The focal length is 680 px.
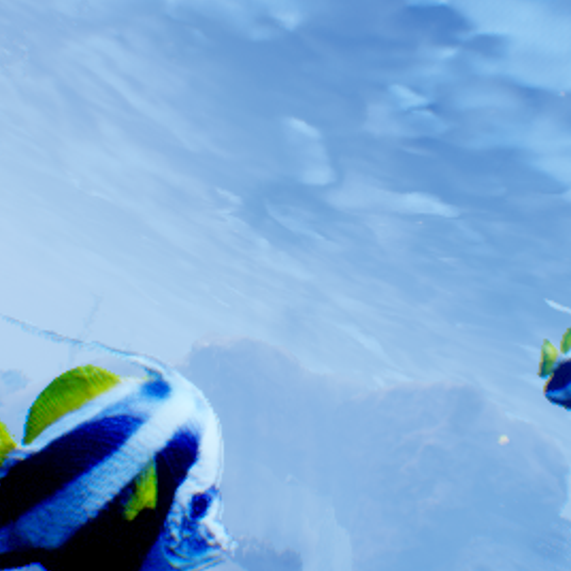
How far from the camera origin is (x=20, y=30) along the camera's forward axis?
66.2 feet

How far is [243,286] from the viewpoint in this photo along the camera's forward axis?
117ft

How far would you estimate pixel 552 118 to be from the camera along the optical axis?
541 inches

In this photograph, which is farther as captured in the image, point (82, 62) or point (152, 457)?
point (82, 62)

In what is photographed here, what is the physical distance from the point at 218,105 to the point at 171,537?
19005mm

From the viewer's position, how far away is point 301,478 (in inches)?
1045

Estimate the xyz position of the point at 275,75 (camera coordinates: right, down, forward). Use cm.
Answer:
(-23, -529, 1658)

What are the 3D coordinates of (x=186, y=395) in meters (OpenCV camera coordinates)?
(-0.16, 0.18, 1.17)

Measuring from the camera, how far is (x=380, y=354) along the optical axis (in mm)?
36326

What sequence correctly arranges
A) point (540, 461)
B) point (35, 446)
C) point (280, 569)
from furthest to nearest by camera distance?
1. point (540, 461)
2. point (280, 569)
3. point (35, 446)

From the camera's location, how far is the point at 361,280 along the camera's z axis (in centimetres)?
2731

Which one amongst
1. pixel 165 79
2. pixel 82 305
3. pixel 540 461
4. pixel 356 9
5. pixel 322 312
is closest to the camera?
pixel 356 9

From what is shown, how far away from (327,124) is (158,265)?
76.5 ft

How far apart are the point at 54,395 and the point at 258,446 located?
25.9 meters

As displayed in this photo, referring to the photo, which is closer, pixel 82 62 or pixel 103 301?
pixel 82 62

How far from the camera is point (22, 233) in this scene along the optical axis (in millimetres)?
47565

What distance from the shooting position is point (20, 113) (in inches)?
1048

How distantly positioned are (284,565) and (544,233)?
426 inches

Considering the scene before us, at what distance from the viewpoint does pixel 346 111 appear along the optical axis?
1674 cm

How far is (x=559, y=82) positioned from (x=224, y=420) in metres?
17.0

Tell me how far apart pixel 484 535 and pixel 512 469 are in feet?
7.37

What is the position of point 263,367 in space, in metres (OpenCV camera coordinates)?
(-0.79, 2.83, 25.05)

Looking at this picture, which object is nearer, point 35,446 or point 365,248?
point 35,446
